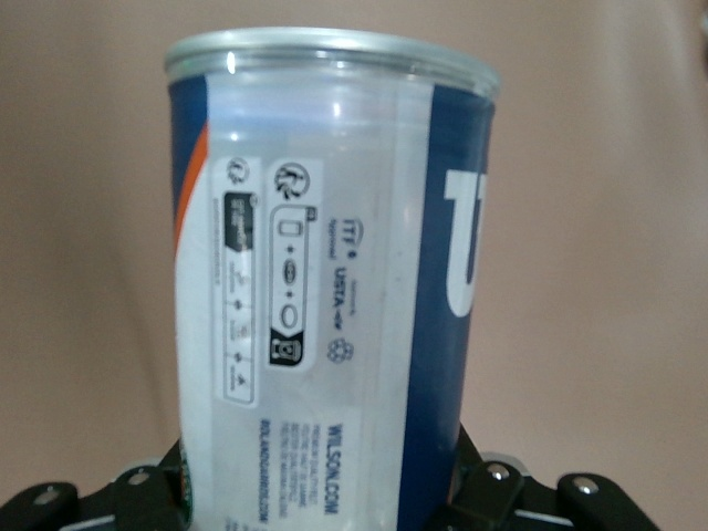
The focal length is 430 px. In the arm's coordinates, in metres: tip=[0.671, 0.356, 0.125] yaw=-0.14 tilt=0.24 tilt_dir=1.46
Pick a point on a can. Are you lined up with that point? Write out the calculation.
Can: at (320, 276)
Spot straight below the gripper: (328, 423)
Error right in the image ≈ 0.004 m
Error up in the image ≈ 0.048 m
Image right, in the arm's axes = (cos(yaw), sin(yaw)) = (cos(-0.14), sin(-0.14)) = (0.990, -0.140)
Image up, in the arm's axes = (-sin(yaw), cos(yaw)) = (0.140, 0.990)
Move = error right × image right + error up × image up = 0.004 × (0.990, -0.140) + 0.048 × (0.140, 0.990) = (0.011, 0.047) m
New position = tip + move = (0.671, 0.356) + (0.011, 0.047) = (0.682, 0.403) m
Length of the move = √(0.011² + 0.047²) = 0.048 m
Lined up (within 0.02 m)? 0.048 ≥ 0.02, so no
